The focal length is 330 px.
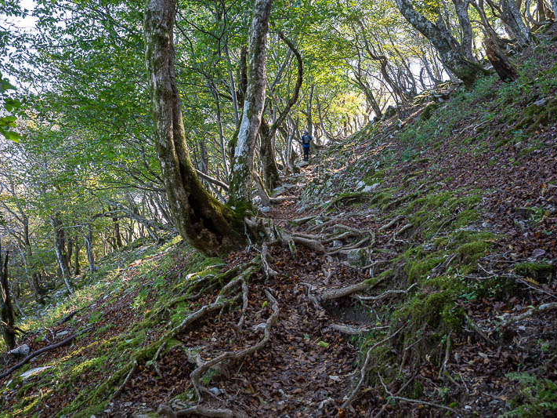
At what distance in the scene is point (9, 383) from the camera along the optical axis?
20.6 feet

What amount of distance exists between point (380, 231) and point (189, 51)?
9338 millimetres

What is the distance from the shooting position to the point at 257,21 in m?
7.68

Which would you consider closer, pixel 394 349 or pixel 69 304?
pixel 394 349

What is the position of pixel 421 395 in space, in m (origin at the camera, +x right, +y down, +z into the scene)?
(1.33, 1.74, 3.11)

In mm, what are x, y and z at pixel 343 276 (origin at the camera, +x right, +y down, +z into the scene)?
(1221, 1265, 6261)

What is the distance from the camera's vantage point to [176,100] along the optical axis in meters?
6.38

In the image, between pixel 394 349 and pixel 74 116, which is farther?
pixel 74 116

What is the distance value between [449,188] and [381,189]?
269cm

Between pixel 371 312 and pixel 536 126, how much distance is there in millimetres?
5045

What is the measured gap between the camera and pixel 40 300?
18.5m

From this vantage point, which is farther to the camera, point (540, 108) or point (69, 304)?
point (69, 304)

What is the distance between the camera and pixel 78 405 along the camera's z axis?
4212 millimetres

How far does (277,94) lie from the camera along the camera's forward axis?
710 inches

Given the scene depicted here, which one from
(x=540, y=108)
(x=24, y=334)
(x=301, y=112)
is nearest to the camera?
(x=540, y=108)

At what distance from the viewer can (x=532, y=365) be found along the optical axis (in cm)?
269

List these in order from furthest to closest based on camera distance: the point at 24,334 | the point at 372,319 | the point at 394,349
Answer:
the point at 24,334 > the point at 372,319 > the point at 394,349

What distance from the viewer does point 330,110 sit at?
108 feet

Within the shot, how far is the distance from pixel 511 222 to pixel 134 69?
10254mm

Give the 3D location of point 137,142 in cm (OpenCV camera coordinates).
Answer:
(-463, -219, 1090)

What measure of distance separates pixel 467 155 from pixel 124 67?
963cm

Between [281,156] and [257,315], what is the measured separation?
17827mm

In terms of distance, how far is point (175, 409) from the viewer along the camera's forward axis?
361 cm
